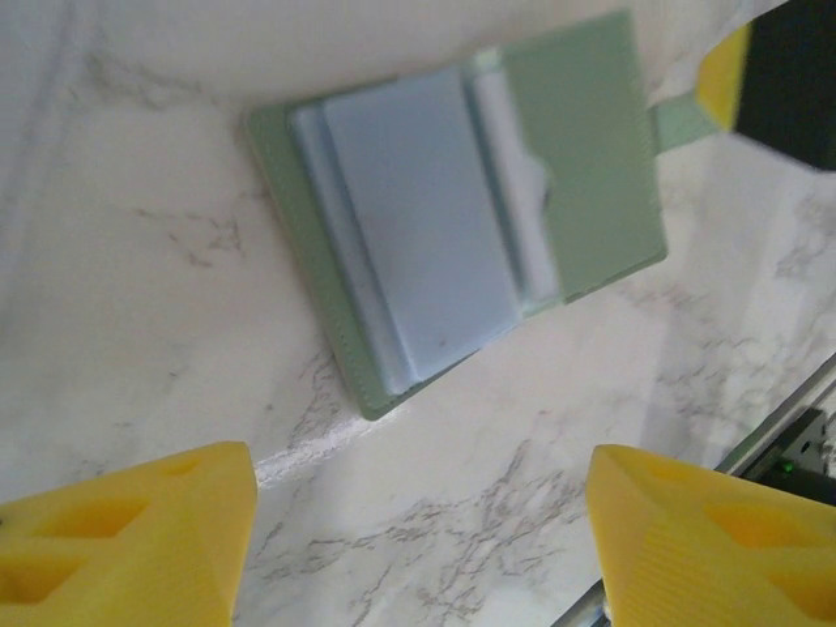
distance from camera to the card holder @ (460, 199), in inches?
about 7.1 inches
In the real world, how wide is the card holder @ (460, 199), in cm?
about 9.7 centimetres
